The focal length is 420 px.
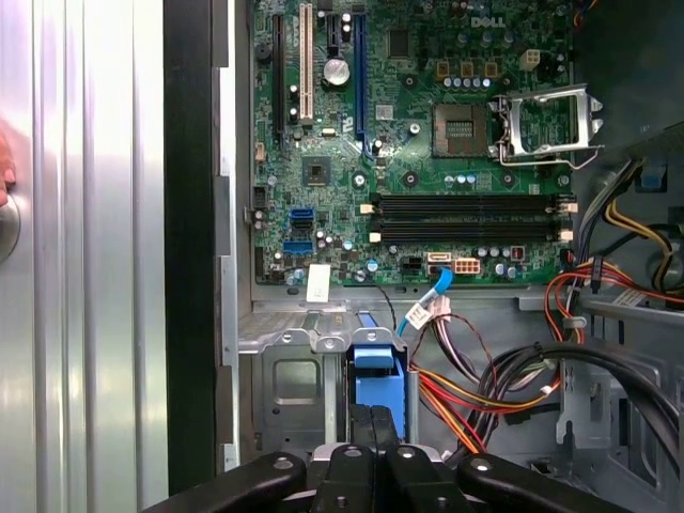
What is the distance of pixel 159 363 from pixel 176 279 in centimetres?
20.7

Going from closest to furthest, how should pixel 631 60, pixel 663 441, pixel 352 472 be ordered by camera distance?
pixel 352 472 < pixel 663 441 < pixel 631 60

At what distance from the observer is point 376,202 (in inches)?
12.07

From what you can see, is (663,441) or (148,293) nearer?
(663,441)

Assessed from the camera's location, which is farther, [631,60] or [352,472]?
[631,60]

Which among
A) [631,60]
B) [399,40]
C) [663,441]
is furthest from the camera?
[399,40]

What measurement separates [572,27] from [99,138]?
0.385m

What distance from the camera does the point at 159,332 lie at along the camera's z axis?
1.112ft

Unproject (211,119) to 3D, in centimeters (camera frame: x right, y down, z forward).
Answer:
(-5.2, -5.6, 16.6)

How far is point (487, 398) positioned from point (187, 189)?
8.43 inches

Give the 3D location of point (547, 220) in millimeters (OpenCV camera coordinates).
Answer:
(158, -32, 323)

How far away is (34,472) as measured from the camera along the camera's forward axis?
334mm

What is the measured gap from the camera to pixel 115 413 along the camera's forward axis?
0.338m

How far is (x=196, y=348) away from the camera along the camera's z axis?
0.165 meters

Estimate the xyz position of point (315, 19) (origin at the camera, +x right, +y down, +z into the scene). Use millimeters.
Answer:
(-20, -185, 321)

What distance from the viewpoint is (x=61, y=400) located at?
0.337 m

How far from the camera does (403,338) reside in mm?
333

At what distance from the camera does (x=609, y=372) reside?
28.4 centimetres

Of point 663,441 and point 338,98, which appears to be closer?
point 663,441

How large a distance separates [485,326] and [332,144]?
0.187m

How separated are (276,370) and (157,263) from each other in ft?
0.421

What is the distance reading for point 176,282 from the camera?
0.542 ft

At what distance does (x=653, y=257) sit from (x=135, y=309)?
0.421 meters
